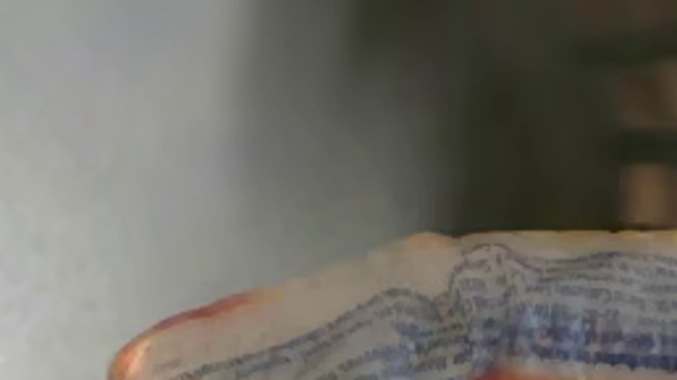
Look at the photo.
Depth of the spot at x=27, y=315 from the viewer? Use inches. about 8.6 in
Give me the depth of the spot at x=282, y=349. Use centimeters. about 7.3 cm
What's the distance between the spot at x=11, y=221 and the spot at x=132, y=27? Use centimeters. about 5.8 cm
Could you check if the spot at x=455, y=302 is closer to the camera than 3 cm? no
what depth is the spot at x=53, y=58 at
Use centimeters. about 21.2 cm
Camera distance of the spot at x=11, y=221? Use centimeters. about 21.4 cm
